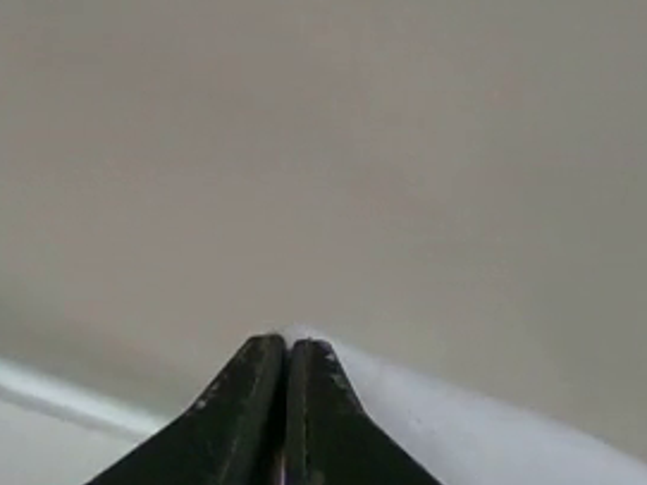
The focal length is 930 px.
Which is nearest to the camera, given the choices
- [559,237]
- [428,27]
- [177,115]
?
[428,27]

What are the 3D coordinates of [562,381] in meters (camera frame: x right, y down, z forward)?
(0.174, 0.101, 0.678)

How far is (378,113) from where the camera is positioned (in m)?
0.474

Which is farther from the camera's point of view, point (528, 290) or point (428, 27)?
point (528, 290)

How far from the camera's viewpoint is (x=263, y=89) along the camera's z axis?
458mm

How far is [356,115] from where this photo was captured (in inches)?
18.70

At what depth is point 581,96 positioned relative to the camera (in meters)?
0.473

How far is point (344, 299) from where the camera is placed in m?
0.592

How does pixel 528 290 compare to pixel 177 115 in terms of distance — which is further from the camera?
pixel 528 290

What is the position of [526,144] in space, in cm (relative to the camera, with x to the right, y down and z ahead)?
(10.8, -5.2, 49.6)

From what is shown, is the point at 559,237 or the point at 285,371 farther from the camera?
the point at 559,237

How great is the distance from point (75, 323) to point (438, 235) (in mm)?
239

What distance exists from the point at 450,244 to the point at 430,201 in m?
0.041

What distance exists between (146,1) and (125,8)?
0.010 meters

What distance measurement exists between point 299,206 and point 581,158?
0.156 meters

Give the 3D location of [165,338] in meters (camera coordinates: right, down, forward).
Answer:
(-0.104, 0.063, 0.613)

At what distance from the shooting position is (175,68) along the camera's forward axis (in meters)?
0.446

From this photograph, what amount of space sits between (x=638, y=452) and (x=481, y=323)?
252 mm

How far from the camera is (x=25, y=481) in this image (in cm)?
59.3

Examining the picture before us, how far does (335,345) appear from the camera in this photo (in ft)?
2.062

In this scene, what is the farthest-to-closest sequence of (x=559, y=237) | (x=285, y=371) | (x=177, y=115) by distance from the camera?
(x=559, y=237) > (x=177, y=115) > (x=285, y=371)

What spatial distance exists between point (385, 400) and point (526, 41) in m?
0.310

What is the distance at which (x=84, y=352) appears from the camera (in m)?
0.621
